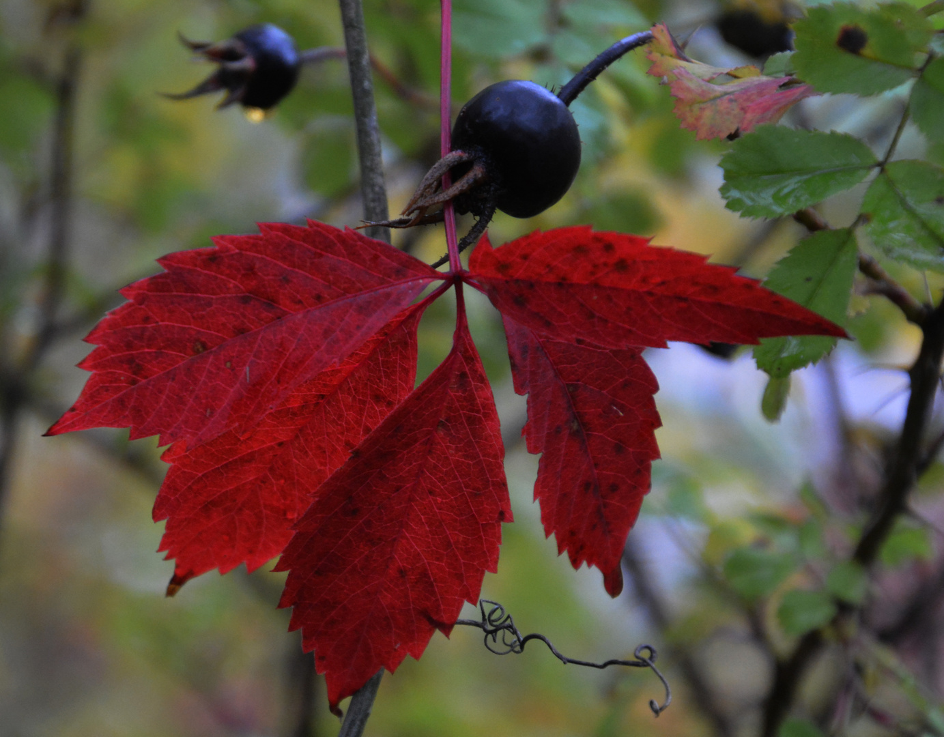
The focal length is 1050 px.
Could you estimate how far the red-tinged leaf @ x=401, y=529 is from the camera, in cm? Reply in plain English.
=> From the lens, the red-tinged leaf @ x=401, y=529 is about 10.8 centimeters away.
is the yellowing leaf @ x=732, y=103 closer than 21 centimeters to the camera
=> yes
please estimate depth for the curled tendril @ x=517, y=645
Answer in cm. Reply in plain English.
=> The curled tendril @ x=517, y=645 lies at roughly 12.6 centimeters from the camera.
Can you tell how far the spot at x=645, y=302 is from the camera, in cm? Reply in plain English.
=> From the viewpoint of this photo, the spot at x=645, y=302 is 9.9 centimeters away.
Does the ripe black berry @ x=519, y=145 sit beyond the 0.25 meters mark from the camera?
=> no
